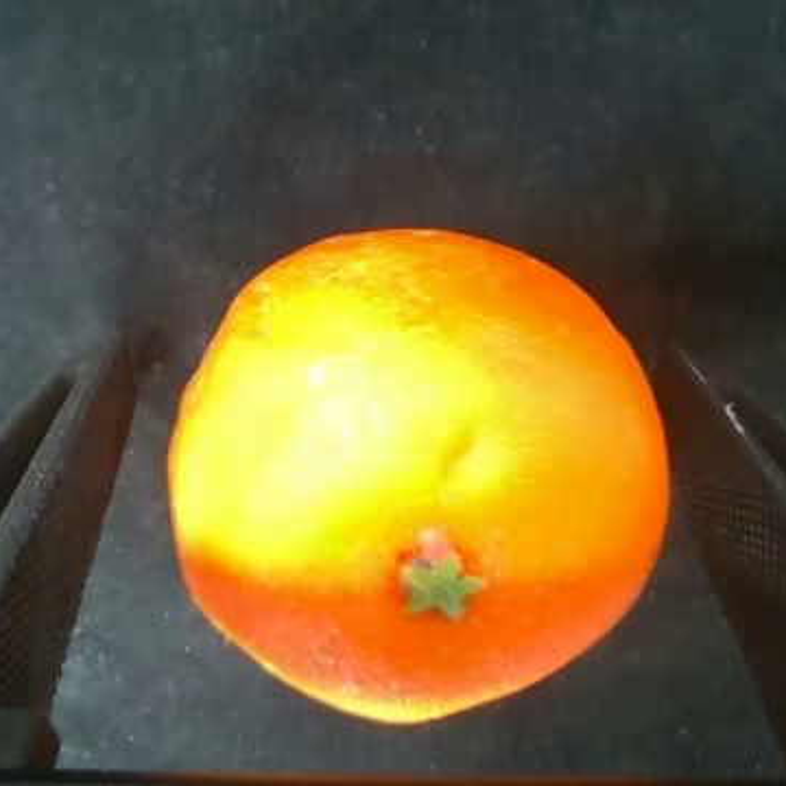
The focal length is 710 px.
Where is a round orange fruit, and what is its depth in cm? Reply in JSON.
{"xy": [418, 455], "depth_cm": 8.2}
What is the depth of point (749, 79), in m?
0.111
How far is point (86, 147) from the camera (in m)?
0.114
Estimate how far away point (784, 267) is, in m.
0.125
